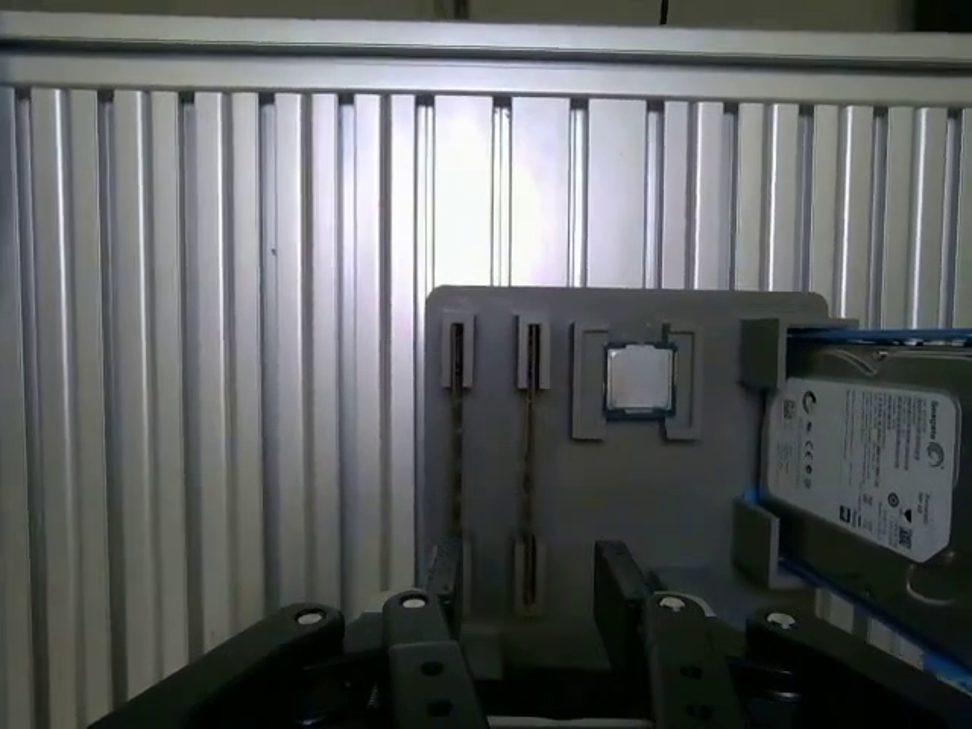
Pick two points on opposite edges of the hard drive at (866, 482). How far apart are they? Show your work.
Real span ≈ 10.5 cm
Edges: (866, 331), (866, 606)
Span in pixels = 606 - 331 = 275 px
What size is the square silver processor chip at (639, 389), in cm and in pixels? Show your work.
Real span ≈ 3.4 cm
Edges: (639, 345), (639, 415)
Span in pixels = 415 - 345 = 70 px
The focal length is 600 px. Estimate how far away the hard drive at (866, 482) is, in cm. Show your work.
Depth = focal length × real span / span in pixels = 600 × 10.5 / 275 = 22.9 cm
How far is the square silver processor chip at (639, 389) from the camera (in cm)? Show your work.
Depth = focal length × real span / span in pixels = 600 × 3.4 / 70 = 29.1 cm
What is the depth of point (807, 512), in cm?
26.3
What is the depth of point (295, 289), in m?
0.304
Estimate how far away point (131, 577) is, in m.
0.308
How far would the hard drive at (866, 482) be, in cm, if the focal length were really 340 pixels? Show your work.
Depth = focal length × real span / span in pixels = 340 × 10.5 / 275 = 13.0 cm
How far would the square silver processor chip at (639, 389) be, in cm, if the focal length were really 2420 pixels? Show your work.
Depth = focal length × real span / span in pixels = 2420 × 3.4 / 70 = 117.5 cm
